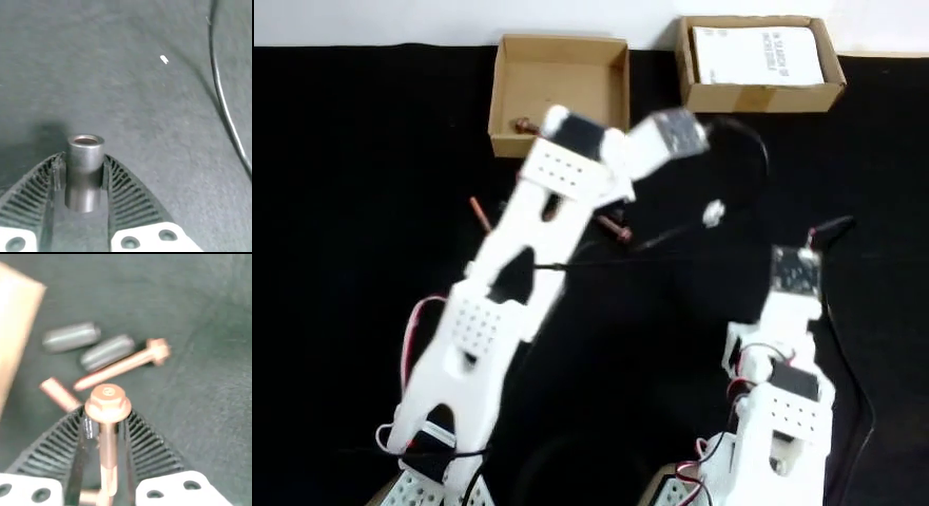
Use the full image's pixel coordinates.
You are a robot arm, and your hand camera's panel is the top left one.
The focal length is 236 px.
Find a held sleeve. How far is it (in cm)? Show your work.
Location: (85, 176)
Edges: (85, 134), (85, 212)
Apparent size = 212 − 134 = 78 px
Physical size ≈ 4.0 cm
Distance from the camera = focal length × physical size / apparent size = 236 × 4.0 / 78 = 12.1 cm
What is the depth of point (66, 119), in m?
0.15
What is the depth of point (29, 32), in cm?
15.8
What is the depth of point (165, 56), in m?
0.17
